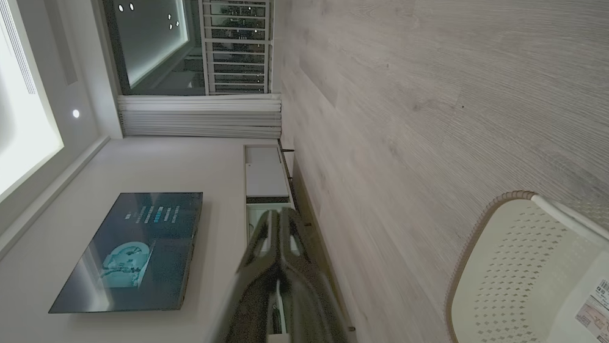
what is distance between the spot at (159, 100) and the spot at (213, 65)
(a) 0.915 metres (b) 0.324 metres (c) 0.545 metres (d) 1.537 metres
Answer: a
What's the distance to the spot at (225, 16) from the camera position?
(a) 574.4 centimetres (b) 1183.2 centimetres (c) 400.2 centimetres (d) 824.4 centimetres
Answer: c
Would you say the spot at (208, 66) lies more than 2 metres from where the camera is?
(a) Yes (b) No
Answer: a
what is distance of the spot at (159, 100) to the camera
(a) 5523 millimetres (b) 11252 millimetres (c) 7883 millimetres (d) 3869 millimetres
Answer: d
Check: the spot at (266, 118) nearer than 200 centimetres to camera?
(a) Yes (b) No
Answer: b
